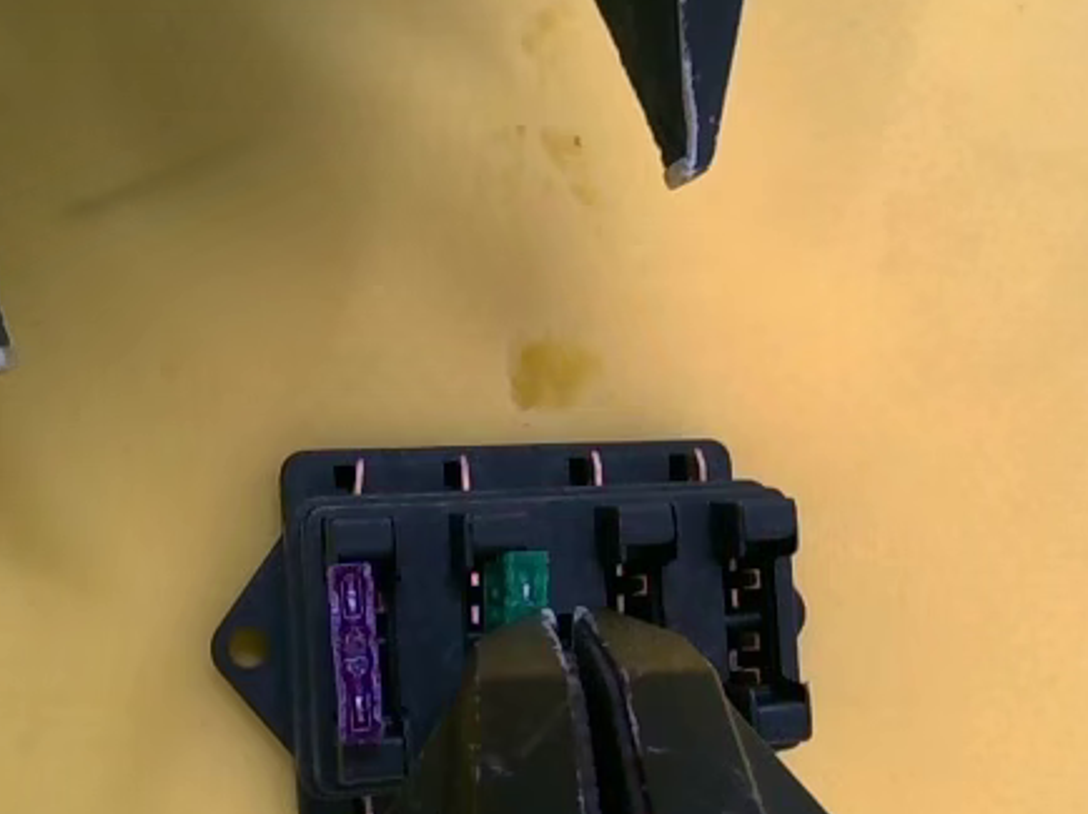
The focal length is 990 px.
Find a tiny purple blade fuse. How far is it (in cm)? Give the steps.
Pixel: (349, 579)
Edge pixels: (349, 563), (362, 743)
Span in pixels = sqrt((362 - 349)^2 + (743 - 563)^2) = 180 px
Real span: about 2.2 cm
Distance = focal length * real span / span in pixels = 990 * 2.2 / 180 = 12.1 cm
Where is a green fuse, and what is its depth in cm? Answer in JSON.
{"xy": [517, 577], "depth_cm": 12.5}
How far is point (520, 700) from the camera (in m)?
0.074
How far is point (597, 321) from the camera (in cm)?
14.8
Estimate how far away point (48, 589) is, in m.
0.126
